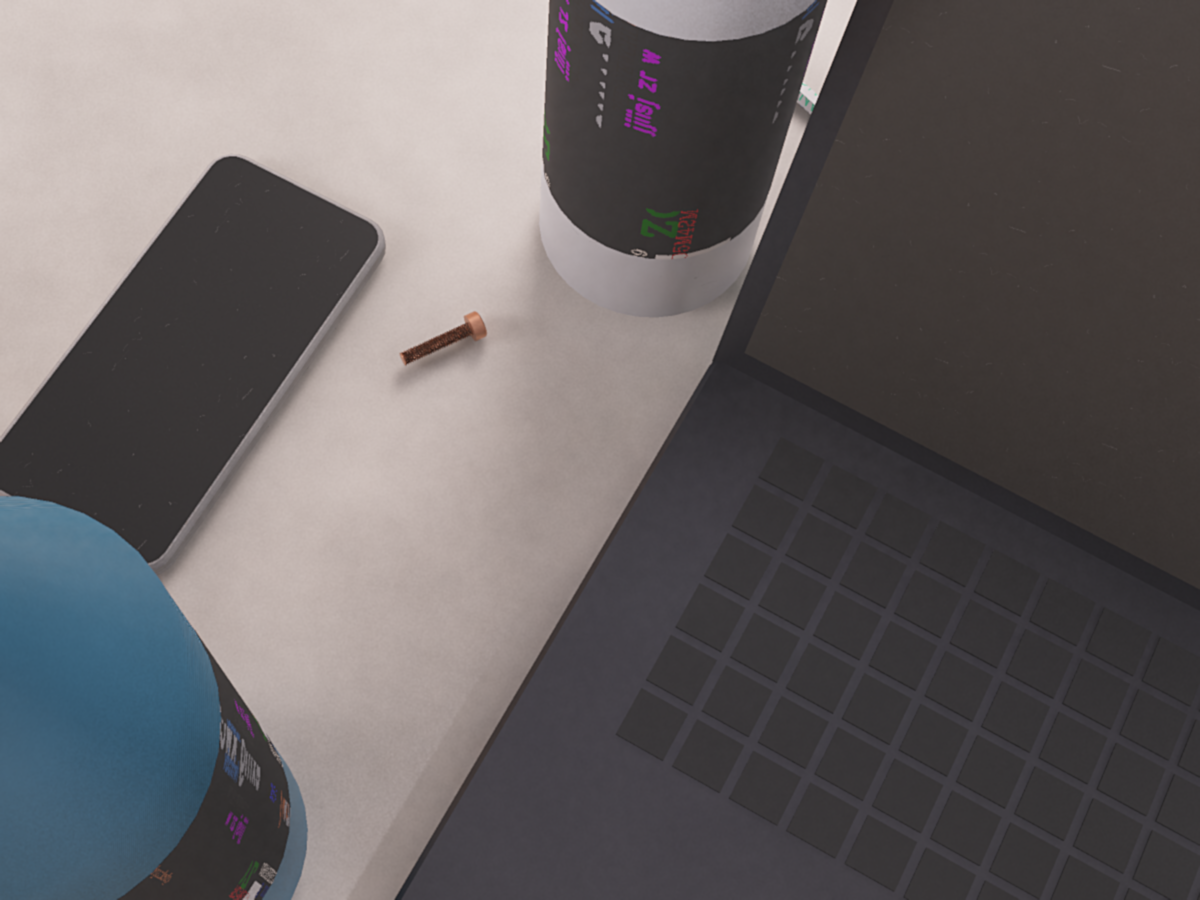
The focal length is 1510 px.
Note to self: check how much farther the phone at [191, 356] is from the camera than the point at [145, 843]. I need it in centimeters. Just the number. 21.3
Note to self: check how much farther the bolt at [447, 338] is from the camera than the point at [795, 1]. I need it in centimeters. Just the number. 12.5
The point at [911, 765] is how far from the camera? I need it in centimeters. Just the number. 45.2
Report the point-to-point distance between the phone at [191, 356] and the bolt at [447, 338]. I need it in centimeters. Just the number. 8.3
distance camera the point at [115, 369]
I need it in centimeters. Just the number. 48.9
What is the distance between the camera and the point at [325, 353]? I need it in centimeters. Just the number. 50.5
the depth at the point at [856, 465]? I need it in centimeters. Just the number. 48.8
